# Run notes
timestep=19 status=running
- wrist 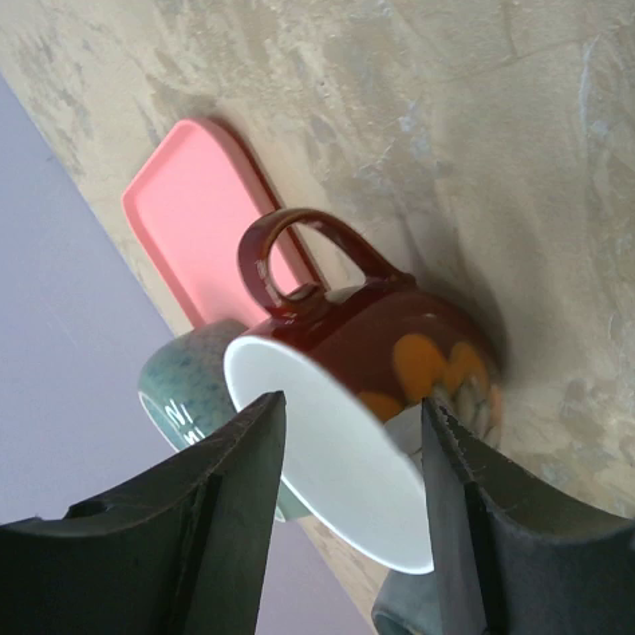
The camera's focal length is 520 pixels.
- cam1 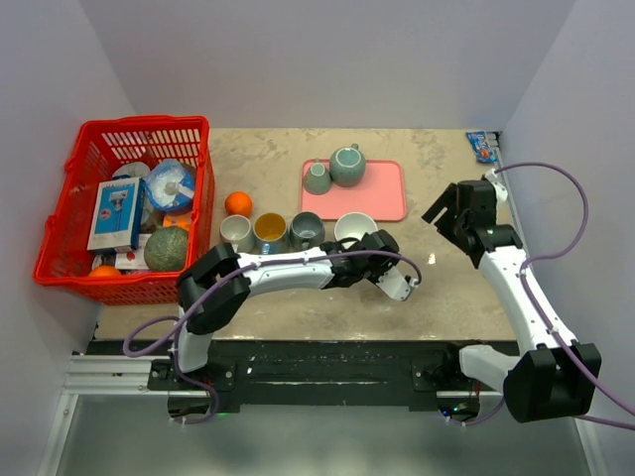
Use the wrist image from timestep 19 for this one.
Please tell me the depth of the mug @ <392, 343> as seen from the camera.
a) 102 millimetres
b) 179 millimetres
b
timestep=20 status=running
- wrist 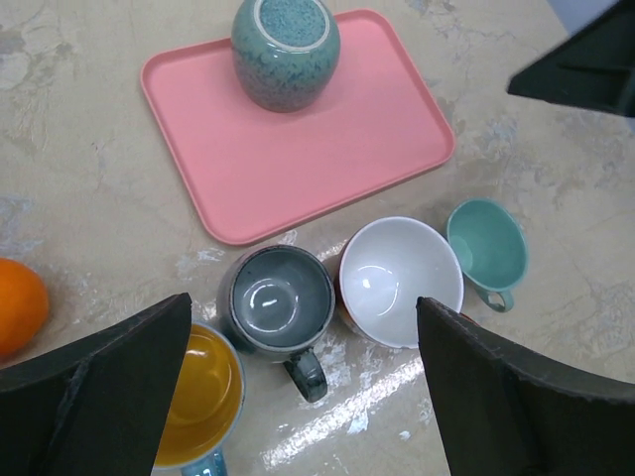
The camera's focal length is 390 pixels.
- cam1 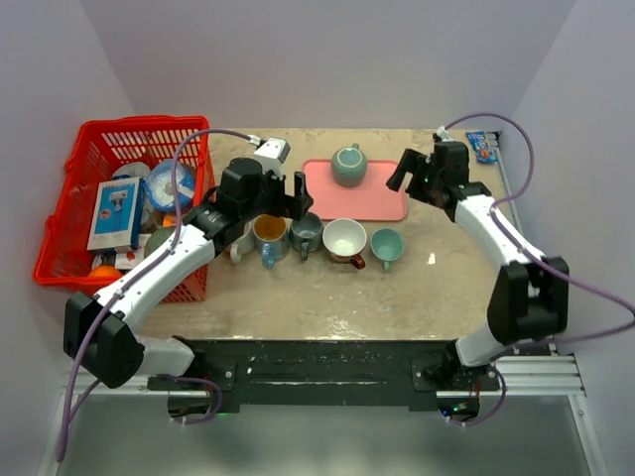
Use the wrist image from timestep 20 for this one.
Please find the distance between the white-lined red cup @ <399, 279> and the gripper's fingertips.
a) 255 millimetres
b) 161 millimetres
a
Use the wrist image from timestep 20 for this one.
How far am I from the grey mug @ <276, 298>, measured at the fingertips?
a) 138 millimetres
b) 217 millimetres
b
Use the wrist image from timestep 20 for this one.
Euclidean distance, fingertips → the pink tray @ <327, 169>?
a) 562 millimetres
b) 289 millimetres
b
